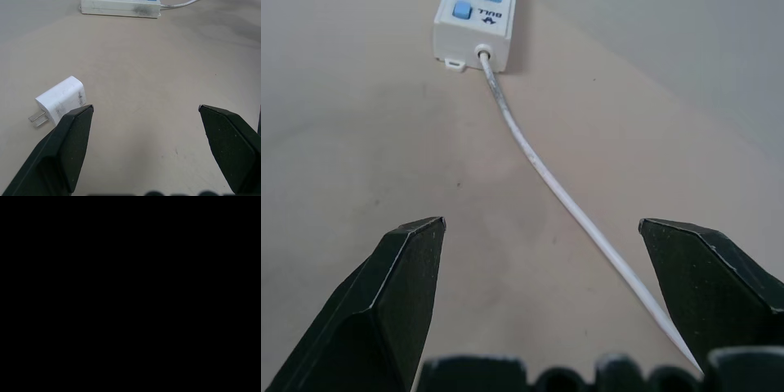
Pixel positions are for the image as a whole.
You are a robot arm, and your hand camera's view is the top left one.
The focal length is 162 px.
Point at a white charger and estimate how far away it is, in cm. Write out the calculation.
Pixel: (61, 99)
Edges: (32, 122), (82, 84)
Span in pixels = √((82 - 32)² + (122 - 84)²) = 63 px
Actual span ≈ 6.2 cm
Distance from the camera = focal length · actual span / span in pixels = 162 · 6.2 / 63 = 15.9 cm
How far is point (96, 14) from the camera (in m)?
0.313
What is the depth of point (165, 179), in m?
0.146
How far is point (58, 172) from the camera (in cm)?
6.1
